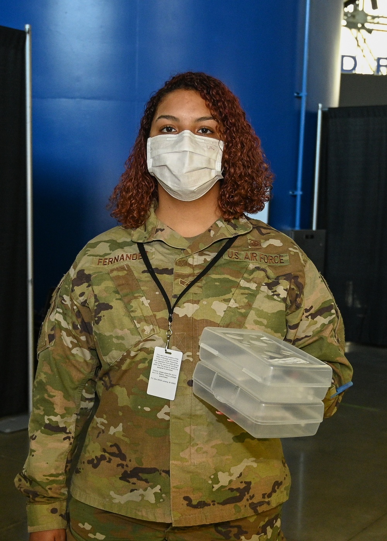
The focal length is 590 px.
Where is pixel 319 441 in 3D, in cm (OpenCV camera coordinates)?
(78, 107, 365)

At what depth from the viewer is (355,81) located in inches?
375

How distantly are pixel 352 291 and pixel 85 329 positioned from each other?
5336mm

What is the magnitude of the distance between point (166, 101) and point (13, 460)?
2444 mm

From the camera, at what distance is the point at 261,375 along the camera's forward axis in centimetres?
107

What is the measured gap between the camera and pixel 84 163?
14.8ft

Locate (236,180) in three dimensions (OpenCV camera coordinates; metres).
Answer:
(0.11, -0.22, 1.45)

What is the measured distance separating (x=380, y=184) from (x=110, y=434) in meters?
5.38

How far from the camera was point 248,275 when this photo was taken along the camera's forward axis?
1310 millimetres

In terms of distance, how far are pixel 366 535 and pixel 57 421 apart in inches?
72.9

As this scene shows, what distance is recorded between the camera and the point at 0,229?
3.50m

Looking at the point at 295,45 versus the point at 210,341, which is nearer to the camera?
the point at 210,341

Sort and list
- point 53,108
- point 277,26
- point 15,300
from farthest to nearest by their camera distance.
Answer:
point 277,26 → point 53,108 → point 15,300

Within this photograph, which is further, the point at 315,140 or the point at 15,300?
the point at 315,140

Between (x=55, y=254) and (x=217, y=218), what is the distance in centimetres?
342

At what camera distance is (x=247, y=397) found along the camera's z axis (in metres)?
1.10

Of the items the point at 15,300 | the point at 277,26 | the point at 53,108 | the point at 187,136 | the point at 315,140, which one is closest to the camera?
the point at 187,136

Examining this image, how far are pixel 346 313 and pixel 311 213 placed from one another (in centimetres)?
115

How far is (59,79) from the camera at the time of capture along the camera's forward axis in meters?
4.39

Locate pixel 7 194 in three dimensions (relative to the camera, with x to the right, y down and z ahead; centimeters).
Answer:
(-111, -45, 351)

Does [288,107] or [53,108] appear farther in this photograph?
[288,107]

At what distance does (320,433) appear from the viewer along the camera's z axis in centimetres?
380

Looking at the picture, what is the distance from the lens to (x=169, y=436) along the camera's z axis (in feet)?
3.99
